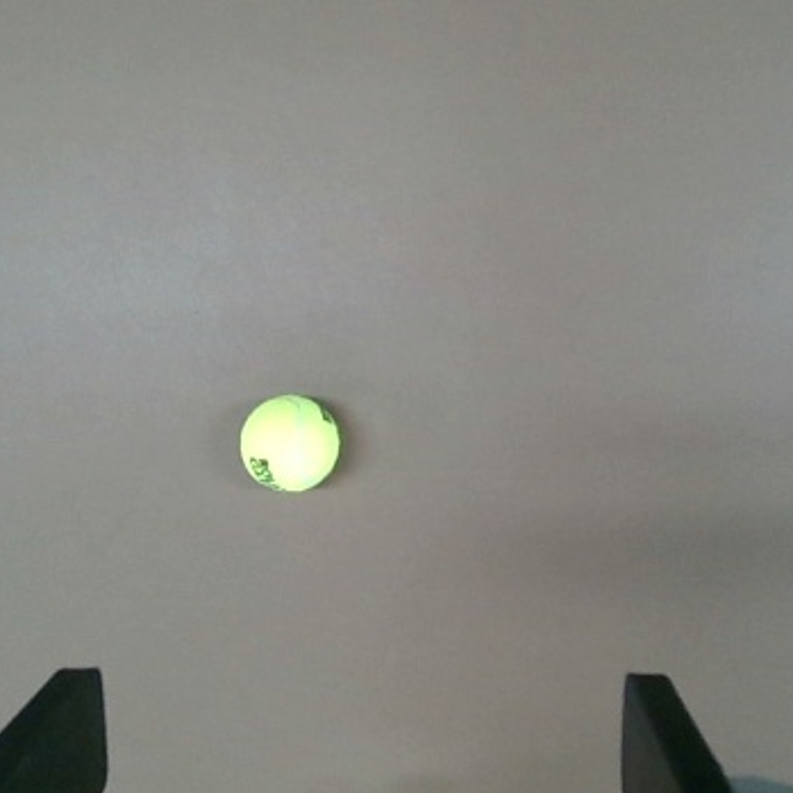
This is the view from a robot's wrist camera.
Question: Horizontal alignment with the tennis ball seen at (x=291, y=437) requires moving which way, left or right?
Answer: Looks like left.

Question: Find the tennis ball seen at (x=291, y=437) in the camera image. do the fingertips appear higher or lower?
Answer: In the camera image, the fingertips appear lower than the tennis ball seen at (x=291, y=437).

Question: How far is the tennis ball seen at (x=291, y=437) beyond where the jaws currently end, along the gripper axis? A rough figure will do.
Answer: Approx. 0.43 meters.

